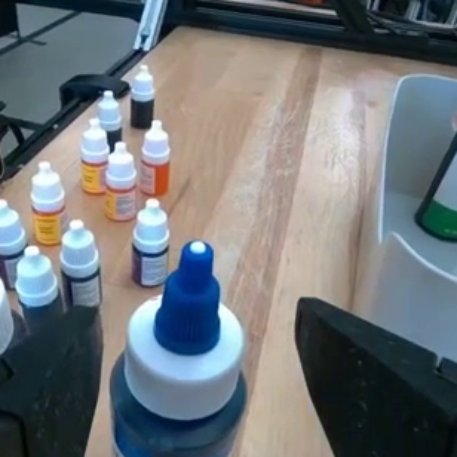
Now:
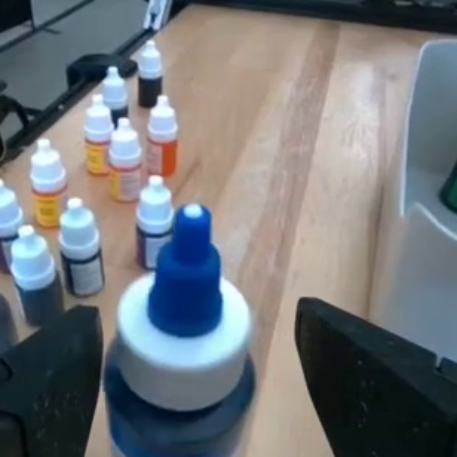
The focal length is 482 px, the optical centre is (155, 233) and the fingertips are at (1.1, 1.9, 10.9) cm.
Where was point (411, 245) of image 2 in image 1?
[388, 271]
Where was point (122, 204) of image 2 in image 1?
[117, 222]
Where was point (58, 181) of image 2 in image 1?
[57, 201]
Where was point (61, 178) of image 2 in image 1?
[60, 199]
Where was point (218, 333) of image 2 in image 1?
[216, 351]
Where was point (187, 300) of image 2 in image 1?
[190, 323]
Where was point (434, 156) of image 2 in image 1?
[410, 179]
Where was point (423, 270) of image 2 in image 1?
[399, 293]
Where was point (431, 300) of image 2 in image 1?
[406, 320]
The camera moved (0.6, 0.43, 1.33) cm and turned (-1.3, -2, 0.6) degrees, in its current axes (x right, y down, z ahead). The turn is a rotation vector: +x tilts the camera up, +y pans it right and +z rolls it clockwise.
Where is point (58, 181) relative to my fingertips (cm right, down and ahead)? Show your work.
Match in image 1: (57, 201)
Lens distortion: small
Corrected for the turn = (57, 201) rotated by (1.3, 2, -0.6) degrees = (74, 191)
Disparity in x = 74 − 58 = 16 px
Pixels from centre = 74 − 155 = -81 px
Depth = (focal length × move right − pixels from centre × move ahead) / disparity = (482 × 0.6 − (-81) × 1.33) / 16 = (289.2 − (-107.73)) / 16 = 396.93 / 16 = 24.8 cm
Right of the camera = (x − centre x) × depth / focal length = (58 − 155) × 24.8 / 482 = -5.0 cm
Down from the camera = (y − centre y) × depth / focal length = (181 − 233) × 24.8 / 482 = -2.7 cm
From the fingertips = (right, down, depth) − fingertips = (-5.0, -2.7, 24.8) − (1.1, 1.9, 10.9) = (-6.1, -4.6, 13.9) cm
If I closed now, would that point be between the fingertips? no
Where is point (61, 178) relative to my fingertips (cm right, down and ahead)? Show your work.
Match in image 1: (60, 199)
Lens distortion: small
Corrected for the turn = (60, 199) rotated by (1.3, 2, -0.6) degrees = (77, 189)
Disparity in x = 77 − 61 = 16 px
Pixels from centre = 77 − 155 = -78 px
Depth = (focal length × move right − pixels from centre × move ahead) / disparity = (482 × 0.6 − (-78) × 1.33) / 16 = (289.2 − (-103.74)) / 16 = 392.94 / 16 = 24.6 cm
Right of the camera = (x − centre x) × depth / focal length = (61 − 155) × 24.6 / 482 = -4.8 cm
Down from the camera = (y − centre y) × depth / focal length = (178 − 233) × 24.6 / 482 = -2.8 cm
From the fingertips = (right, down, depth) − fingertips = (-4.8, -2.8, 24.6) − (1.1, 1.9, 10.9) = (-5.9, -4.7, 13.7) cm
If I closed now, would that point be between the fingertips? no
